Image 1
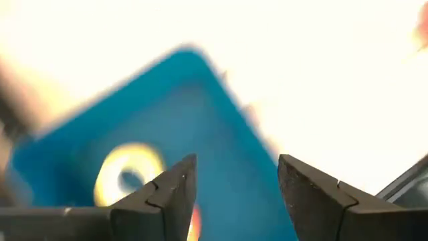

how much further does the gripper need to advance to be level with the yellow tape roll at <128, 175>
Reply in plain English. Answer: Roughly 11 centimeters.
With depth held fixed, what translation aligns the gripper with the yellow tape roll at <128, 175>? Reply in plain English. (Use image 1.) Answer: The offset is 11 centimeters to the left and 8 centimeters down.
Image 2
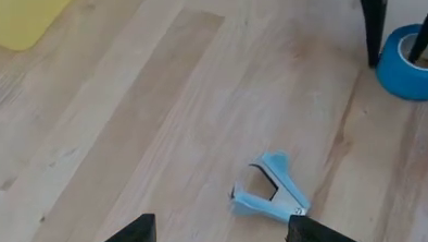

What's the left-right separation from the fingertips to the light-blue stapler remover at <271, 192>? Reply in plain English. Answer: That's 6 centimeters to the right.
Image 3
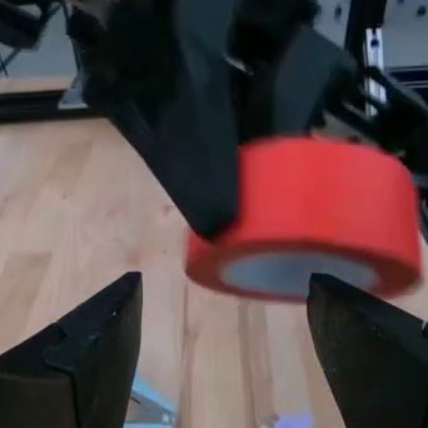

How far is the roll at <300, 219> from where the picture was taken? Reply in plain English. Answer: It's about 8 centimeters away.
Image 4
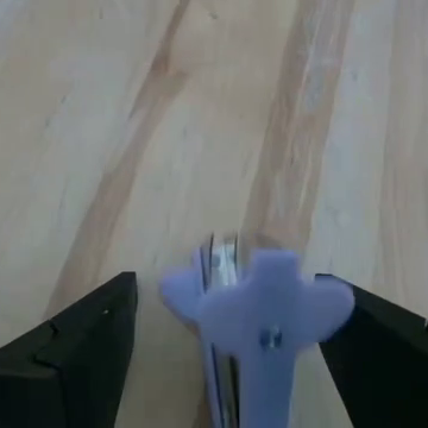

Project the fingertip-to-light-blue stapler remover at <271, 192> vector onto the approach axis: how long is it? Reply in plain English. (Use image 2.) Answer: About 15 centimeters along the axis.
